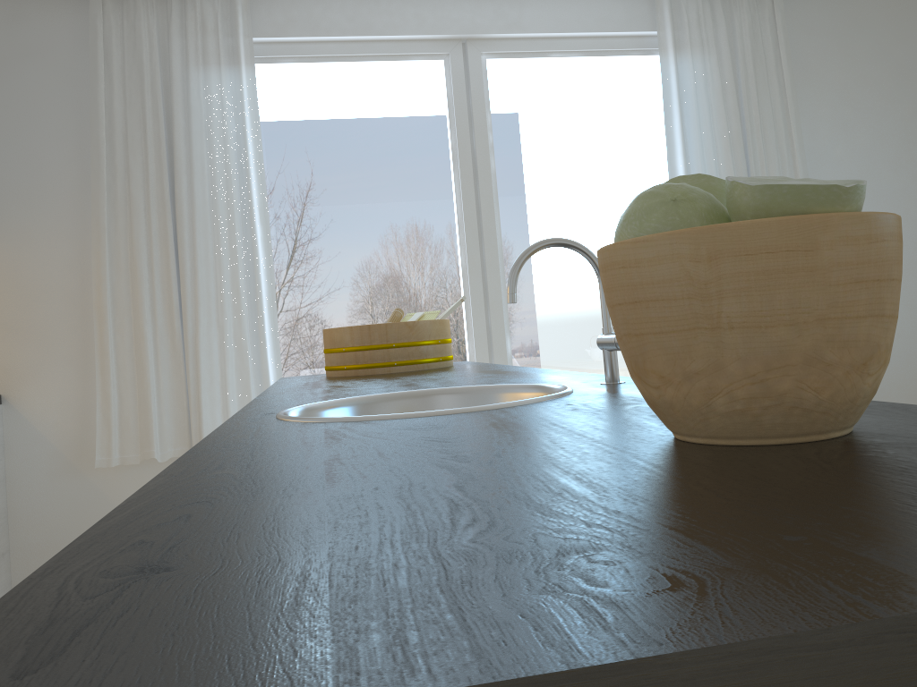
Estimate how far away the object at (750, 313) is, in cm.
57.0
